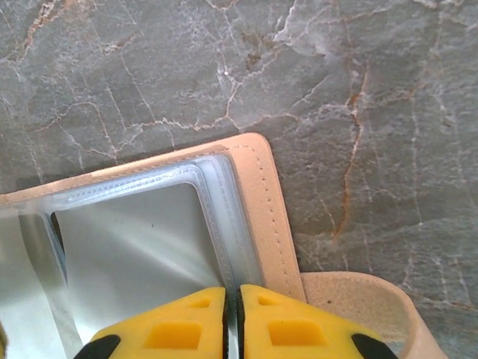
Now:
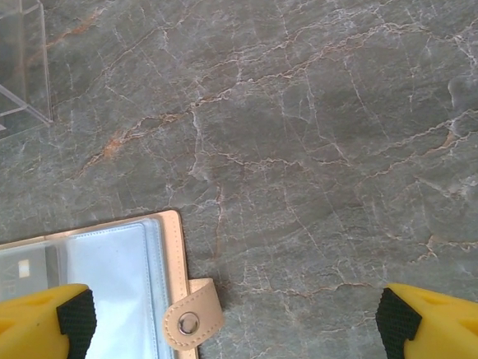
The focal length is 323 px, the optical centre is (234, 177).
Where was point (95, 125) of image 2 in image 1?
out of view
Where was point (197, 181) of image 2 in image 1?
[299, 57]
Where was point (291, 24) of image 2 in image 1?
out of view
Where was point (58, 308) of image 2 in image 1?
on the gripper
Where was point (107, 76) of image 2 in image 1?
out of view
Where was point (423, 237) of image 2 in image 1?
out of view
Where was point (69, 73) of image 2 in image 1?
out of view
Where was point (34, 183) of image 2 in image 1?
out of view
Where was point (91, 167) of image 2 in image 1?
[44, 31]
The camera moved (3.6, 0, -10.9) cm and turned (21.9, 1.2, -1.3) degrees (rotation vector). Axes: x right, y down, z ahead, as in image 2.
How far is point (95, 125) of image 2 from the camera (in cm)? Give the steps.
Same point in image 1: out of view, so can't triangulate
Estimated depth ≈ 22.1 cm
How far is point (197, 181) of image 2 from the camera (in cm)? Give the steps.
Same point in image 1: (299, 57)
Lens distortion: small
With the camera's turn undone = (299, 57) rotated by (-21.9, -1.2, 1.3) degrees = (289, 187)
Shift in x = 289 − 197 = 92 px
Pixels from centre = 289 − 234 = 55 px
Depth = (focal length × move right − pixels from centre × move ahead) ÷ shift = (323 × 3.6 − 55 × (-10.9)) ÷ 92 = (1162.8 − (-599.5)) ÷ 92 = 1762.3 ÷ 92 = 19.2 cm
